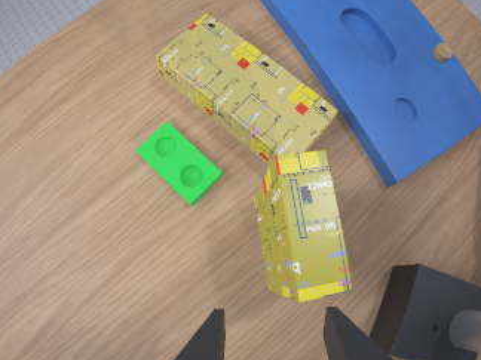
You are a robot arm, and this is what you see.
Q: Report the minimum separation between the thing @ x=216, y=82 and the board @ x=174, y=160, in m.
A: 0.027 m
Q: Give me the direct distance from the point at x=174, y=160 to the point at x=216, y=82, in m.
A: 0.067 m
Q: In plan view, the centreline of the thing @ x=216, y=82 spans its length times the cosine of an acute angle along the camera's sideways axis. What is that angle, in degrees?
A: 41°
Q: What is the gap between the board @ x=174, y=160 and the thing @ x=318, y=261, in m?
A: 0.030 m
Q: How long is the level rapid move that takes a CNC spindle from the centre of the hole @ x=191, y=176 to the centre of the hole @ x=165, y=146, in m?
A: 0.031 m
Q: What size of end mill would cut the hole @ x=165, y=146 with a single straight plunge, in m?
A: 0.017 m
